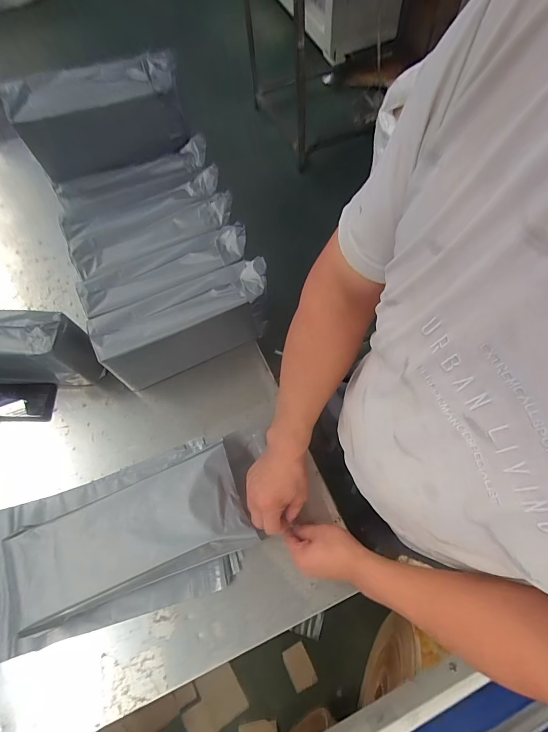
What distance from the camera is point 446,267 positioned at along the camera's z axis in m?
0.230

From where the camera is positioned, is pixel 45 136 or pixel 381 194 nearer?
pixel 381 194

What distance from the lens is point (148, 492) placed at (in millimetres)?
538

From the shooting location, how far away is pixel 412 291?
0.857 ft

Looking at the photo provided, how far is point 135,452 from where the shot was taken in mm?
667

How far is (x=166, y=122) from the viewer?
2.615 feet

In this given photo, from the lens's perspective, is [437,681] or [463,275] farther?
[437,681]

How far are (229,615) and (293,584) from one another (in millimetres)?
114

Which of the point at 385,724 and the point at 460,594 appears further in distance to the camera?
the point at 385,724

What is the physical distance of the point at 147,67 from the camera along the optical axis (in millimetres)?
722

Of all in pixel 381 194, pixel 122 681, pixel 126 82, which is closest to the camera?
pixel 381 194

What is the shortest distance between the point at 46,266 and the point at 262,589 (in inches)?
34.16

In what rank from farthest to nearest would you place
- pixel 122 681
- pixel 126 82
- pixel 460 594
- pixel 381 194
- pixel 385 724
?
1. pixel 126 82
2. pixel 385 724
3. pixel 122 681
4. pixel 460 594
5. pixel 381 194

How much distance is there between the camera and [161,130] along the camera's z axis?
813 millimetres

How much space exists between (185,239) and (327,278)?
392 millimetres

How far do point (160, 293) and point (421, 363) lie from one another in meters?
0.520

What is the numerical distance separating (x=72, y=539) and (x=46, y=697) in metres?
0.255

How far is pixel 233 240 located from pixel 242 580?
1.950 ft

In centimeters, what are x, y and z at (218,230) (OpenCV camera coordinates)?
(-10.8, -25.8, 72.6)

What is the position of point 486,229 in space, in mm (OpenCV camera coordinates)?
(121, -76, 207)

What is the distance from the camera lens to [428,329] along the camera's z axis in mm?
251

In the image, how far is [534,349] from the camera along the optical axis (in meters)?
0.191

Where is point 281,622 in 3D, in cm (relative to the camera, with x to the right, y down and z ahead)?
(1.2, 40.8, 52.8)
